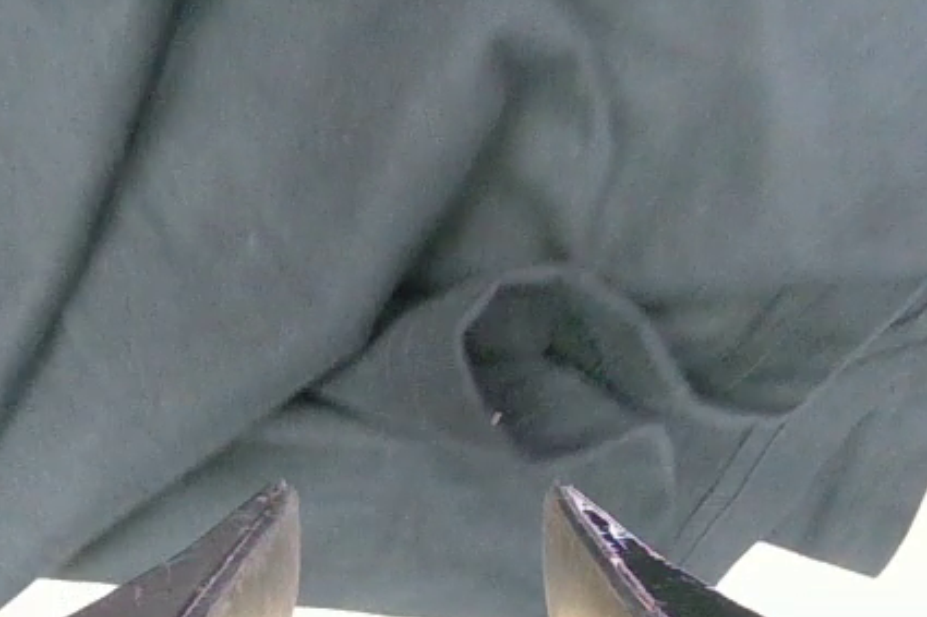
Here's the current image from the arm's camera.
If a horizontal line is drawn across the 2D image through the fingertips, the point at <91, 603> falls below it.
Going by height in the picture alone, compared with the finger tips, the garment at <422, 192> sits higher.
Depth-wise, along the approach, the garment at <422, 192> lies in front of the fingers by 75mm.
